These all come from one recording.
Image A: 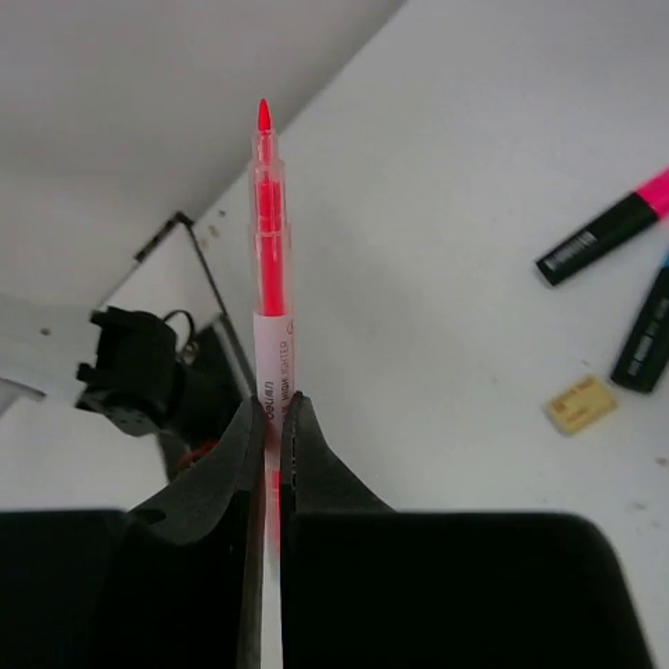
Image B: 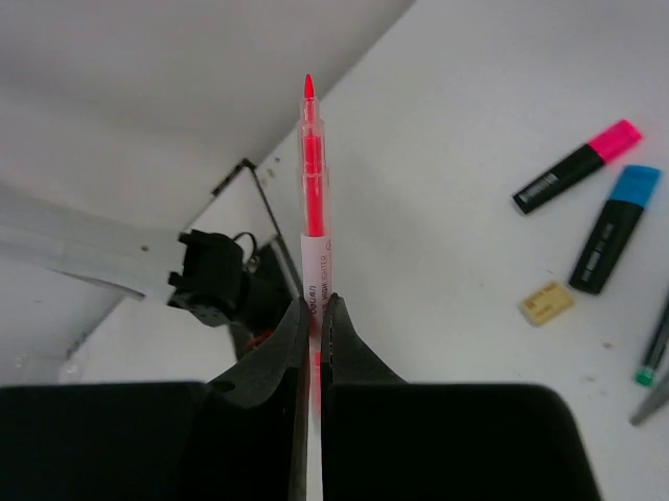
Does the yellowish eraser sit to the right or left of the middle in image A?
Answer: right
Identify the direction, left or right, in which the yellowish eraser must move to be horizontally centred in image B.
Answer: left
